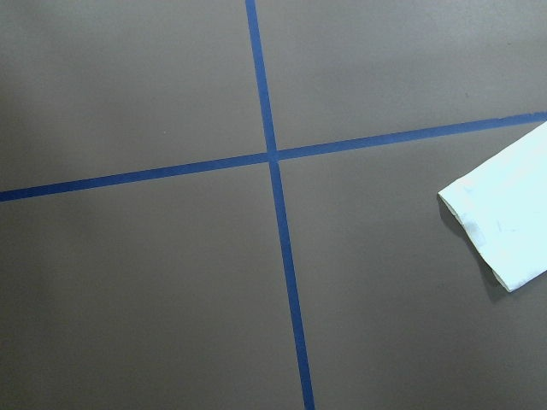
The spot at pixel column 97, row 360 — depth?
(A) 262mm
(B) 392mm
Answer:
B
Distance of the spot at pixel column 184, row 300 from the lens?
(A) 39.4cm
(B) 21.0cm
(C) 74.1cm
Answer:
A
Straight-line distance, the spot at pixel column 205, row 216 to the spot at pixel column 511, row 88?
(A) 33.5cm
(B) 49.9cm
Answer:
A
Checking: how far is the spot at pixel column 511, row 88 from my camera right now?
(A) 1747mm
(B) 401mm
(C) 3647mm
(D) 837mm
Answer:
B
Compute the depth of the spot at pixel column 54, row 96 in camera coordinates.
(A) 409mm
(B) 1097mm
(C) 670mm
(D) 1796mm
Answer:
A
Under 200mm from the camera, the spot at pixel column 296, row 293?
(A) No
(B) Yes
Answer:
A
